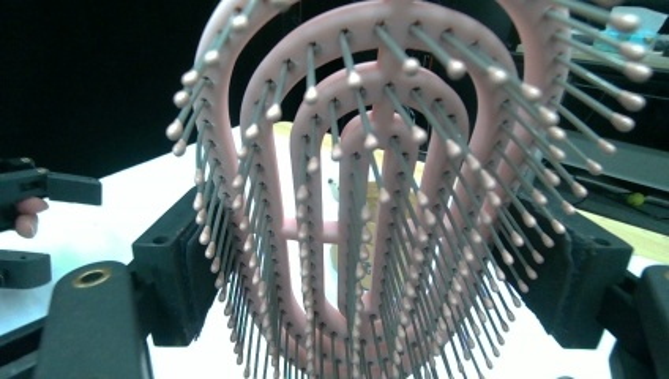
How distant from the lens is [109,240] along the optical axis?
359 mm

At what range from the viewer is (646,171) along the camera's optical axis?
1.318 metres

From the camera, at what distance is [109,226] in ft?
1.243

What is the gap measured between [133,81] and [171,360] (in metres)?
1.072

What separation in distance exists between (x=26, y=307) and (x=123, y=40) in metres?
0.981

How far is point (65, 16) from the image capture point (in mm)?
883

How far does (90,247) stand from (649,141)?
69.08 inches

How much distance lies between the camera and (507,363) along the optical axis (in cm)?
25.3

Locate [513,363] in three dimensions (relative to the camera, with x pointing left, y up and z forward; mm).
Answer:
(-133, -130, 253)

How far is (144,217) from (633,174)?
169.5cm

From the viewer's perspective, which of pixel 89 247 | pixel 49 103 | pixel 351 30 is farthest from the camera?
pixel 49 103

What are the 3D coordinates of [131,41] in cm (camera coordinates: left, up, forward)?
(61.5, 44.7, 103.4)

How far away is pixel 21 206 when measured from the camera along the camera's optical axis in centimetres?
27.4

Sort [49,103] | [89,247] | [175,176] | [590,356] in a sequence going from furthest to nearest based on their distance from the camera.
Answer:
[49,103]
[175,176]
[89,247]
[590,356]

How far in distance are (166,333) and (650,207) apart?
2.211 metres

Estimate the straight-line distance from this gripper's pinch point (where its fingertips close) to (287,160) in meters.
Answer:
0.421

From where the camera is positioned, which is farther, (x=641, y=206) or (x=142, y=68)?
(x=641, y=206)

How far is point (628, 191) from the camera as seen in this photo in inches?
64.66

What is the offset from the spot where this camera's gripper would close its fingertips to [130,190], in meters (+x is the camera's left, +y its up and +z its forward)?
(0.273, 0.005, 0.329)

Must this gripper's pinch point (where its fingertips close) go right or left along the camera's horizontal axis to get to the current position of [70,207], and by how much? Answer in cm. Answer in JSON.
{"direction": "left", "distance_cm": 32.3}

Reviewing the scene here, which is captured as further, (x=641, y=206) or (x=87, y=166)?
(x=641, y=206)

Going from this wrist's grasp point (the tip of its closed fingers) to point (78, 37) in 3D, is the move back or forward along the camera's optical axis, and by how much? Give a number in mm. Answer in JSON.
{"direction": "forward", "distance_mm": 808}

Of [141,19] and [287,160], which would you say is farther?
[141,19]

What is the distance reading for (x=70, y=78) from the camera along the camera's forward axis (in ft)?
3.063

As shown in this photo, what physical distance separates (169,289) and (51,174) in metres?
0.307

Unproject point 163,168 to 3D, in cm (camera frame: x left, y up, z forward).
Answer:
(24.8, 3.0, 49.6)

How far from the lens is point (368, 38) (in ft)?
0.213
